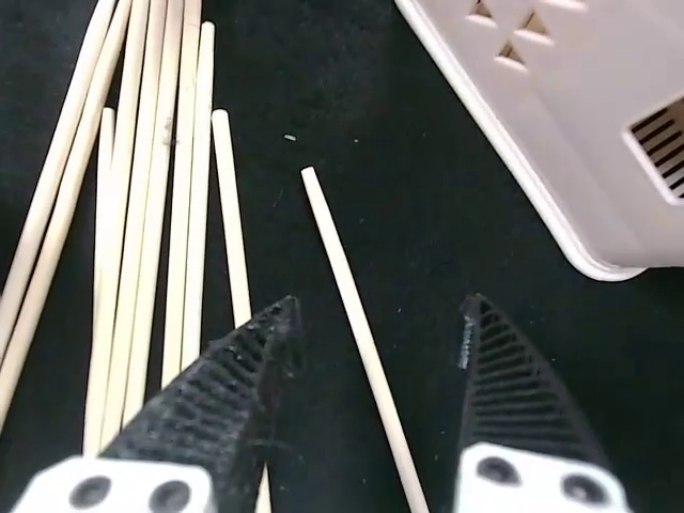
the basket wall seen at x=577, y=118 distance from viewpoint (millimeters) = 138
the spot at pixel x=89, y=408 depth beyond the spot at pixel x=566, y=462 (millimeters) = 86
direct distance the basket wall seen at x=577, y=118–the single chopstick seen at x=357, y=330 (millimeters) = 95
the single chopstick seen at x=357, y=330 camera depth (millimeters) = 169
